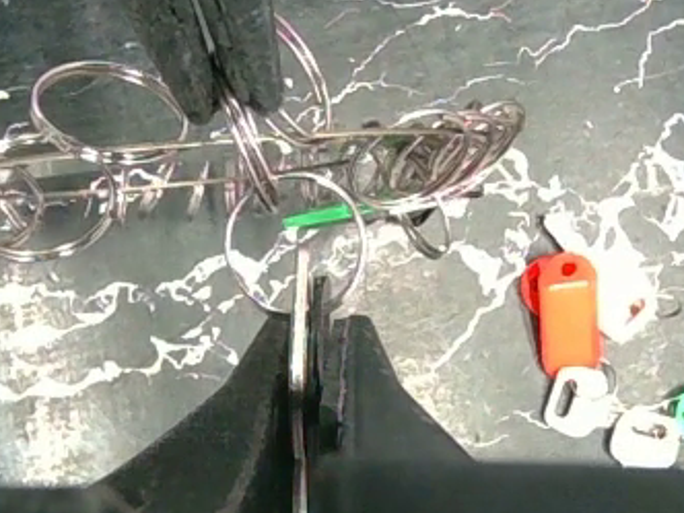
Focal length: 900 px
Q: Let me know the depth of the spot at pixel column 44, row 126. Round it. Reply in plain English.
A: The range from the camera to the spot at pixel column 44, row 126 is 12 in.
Q: what depth is the spot at pixel column 417, row 361 at
Round it. Reply in plain English.
A: From the lens, the spot at pixel column 417, row 361 is about 12 in away.
Q: Find the depth of the spot at pixel column 588, row 268. Round it. Reply in plain English.
A: The distance between the camera and the spot at pixel column 588, row 268 comes out to 12 in.
